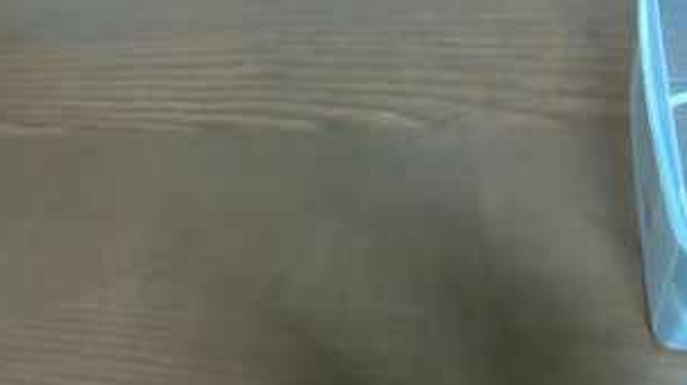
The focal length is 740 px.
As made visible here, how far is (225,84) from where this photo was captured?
466 mm

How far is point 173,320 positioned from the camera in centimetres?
37.1

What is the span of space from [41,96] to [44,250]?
126 millimetres

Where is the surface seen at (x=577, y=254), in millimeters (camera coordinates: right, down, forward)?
(113, 31, 361)

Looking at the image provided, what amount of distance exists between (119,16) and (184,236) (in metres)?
0.206

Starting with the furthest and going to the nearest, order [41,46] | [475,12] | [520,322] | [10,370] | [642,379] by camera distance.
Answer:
[41,46]
[475,12]
[10,370]
[520,322]
[642,379]

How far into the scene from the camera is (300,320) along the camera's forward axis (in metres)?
0.361

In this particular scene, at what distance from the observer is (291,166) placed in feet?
1.376

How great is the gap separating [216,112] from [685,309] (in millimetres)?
283

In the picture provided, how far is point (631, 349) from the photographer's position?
33.0 cm

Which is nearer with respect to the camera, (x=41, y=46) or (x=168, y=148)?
(x=168, y=148)

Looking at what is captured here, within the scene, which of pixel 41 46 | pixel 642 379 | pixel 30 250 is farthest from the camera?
pixel 41 46

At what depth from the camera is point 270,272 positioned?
1.245ft

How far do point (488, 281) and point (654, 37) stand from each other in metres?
0.132

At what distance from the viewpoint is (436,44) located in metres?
0.459

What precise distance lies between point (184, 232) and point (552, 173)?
0.654 ft

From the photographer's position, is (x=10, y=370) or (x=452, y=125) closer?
(x=10, y=370)

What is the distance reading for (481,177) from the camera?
39.6 centimetres

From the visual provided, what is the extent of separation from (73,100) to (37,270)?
12.9cm

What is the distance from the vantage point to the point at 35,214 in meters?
0.425

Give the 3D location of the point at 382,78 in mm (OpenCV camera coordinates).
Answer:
(23, -69, 449)

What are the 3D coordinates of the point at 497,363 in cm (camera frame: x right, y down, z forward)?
(7.0, 7.8, 33.5)

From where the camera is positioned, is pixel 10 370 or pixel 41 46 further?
pixel 41 46
